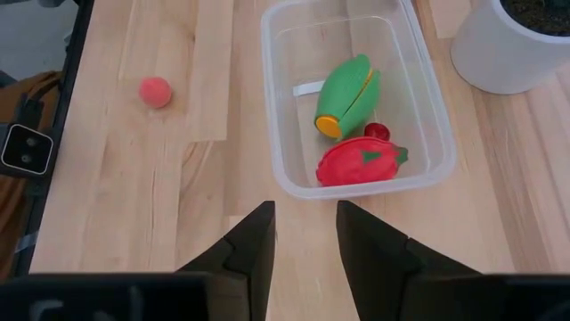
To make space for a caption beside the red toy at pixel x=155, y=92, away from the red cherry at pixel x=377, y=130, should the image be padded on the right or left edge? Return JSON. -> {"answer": "left"}
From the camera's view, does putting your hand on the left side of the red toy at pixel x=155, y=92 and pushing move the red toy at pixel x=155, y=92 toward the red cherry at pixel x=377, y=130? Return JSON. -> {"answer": "yes"}
